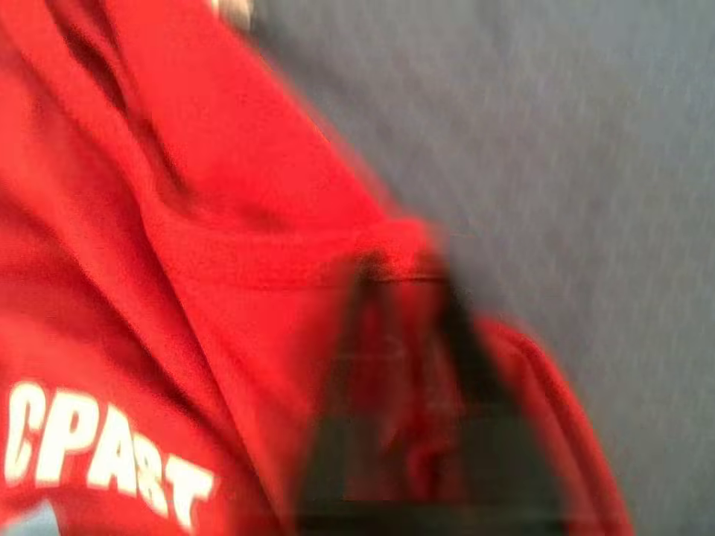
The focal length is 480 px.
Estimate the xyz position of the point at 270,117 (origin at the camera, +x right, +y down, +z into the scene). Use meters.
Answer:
(-0.023, -0.040, 0.127)

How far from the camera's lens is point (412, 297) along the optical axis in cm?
12.0

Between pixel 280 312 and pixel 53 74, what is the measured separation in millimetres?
90

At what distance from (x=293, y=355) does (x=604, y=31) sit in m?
0.130

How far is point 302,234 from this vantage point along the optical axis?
123 mm

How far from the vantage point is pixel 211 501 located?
0.120 meters

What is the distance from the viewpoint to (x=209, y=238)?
12.1 cm

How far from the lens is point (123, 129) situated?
5.00 inches

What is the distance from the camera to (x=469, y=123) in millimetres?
144

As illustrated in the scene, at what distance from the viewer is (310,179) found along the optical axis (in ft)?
0.413

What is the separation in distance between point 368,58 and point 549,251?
3.11 inches

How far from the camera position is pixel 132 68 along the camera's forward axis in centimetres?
12.8

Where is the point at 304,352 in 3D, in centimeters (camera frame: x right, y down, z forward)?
(-1.3, 2.1, 11.8)

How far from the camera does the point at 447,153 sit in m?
0.144

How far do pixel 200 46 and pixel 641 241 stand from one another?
13.4cm

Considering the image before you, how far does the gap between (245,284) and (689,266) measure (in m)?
0.122

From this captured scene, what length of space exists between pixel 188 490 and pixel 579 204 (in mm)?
132

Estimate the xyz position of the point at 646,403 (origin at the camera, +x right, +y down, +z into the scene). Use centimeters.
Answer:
(8.1, 3.8, 13.4)
